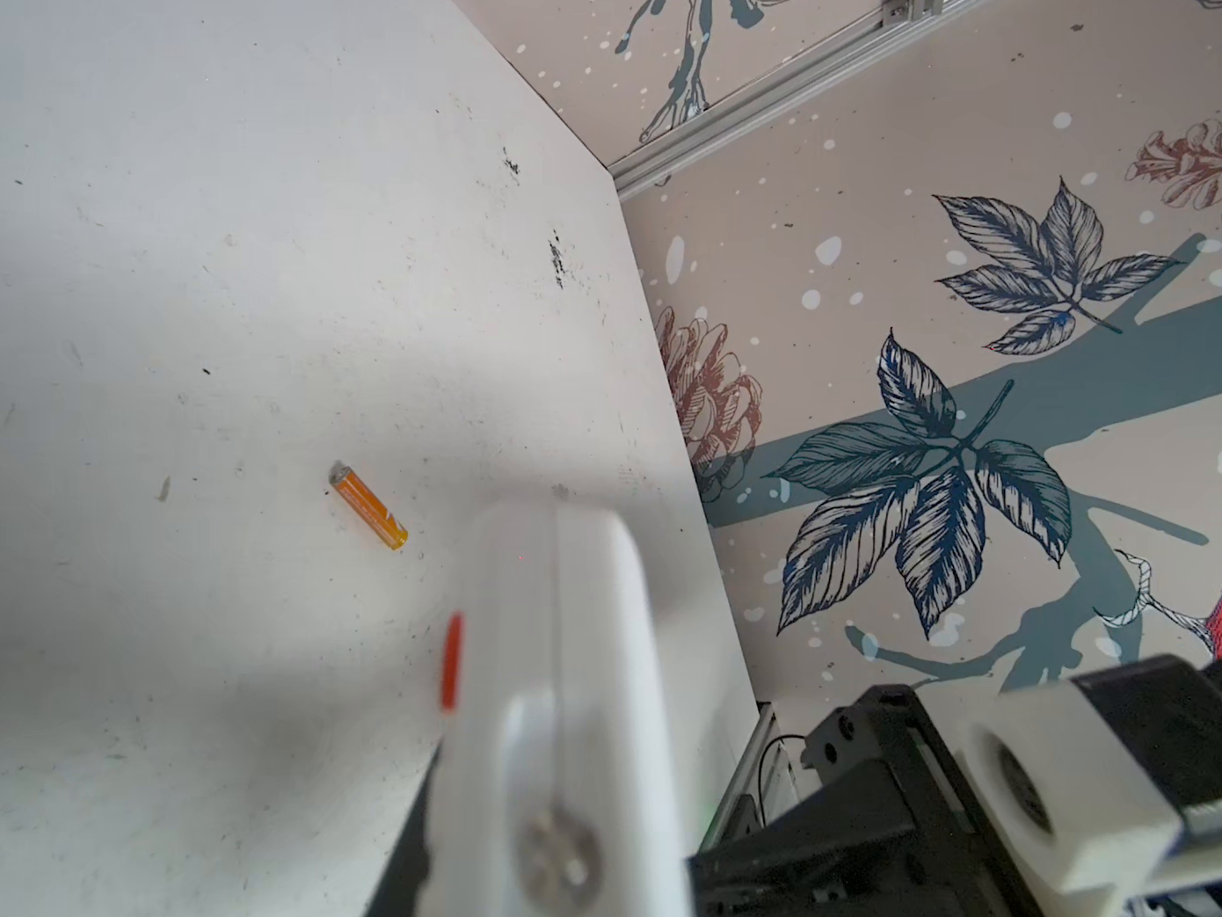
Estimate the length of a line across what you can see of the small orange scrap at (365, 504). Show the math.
True size ≈ 4.6 cm
Endpoints: (332, 468), (403, 544)
Size in pixels = √((403 - 332)² + (544 - 468)²) = 104 px
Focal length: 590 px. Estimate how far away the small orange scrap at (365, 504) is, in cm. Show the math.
Distance from the camera = focal length · true size / size in pixels = 590 · 4.6 / 104 = 26.1 cm
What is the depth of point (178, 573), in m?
0.20
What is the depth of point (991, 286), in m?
0.67
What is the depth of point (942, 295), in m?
0.69
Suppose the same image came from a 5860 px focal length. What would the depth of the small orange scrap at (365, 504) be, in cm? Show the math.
Distance from the camera = focal length · true size / size in pixels = 5860 · 4.6 / 104 = 259.2 cm
